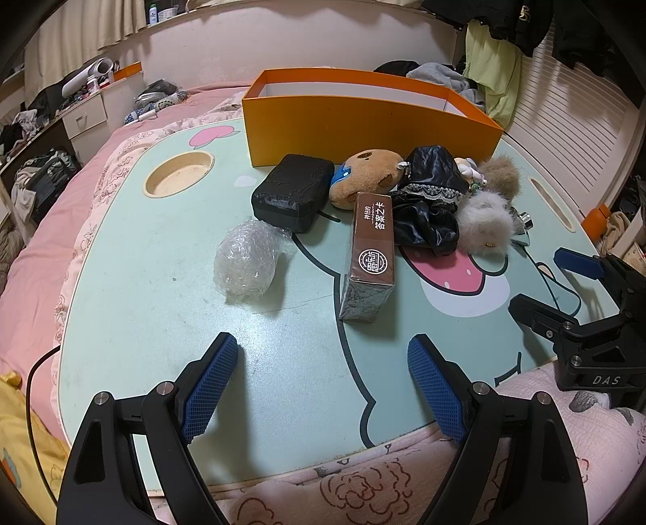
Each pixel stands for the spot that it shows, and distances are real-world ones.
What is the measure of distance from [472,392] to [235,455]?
0.102m

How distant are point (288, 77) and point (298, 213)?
21.2 centimetres

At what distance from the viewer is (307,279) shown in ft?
0.462

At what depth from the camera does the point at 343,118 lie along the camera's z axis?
0.548 ft

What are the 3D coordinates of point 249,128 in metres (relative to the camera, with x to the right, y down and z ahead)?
(-0.057, -0.114, 0.170)

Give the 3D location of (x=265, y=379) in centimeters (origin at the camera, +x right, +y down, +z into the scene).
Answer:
(-2.6, 5.2, 10.8)

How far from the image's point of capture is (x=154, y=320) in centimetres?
12.0

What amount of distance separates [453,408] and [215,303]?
0.124m

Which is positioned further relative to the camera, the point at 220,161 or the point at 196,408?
the point at 220,161

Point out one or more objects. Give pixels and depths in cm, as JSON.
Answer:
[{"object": "orange box", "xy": [363, 121], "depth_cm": 16.9}, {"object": "bubble-wrap wad", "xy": [246, 263], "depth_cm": 11.0}, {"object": "counter", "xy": [120, 283], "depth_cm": 13.2}]

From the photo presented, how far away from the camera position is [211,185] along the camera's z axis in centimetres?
19.1

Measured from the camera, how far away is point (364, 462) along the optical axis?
8.4 cm

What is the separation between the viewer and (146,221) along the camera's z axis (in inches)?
6.55

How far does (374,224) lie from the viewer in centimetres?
11.1

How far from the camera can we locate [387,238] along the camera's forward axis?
0.349ft

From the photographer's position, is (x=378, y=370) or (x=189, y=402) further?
(x=378, y=370)

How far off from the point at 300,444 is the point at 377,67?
5.103ft

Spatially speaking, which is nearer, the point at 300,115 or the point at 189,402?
the point at 189,402
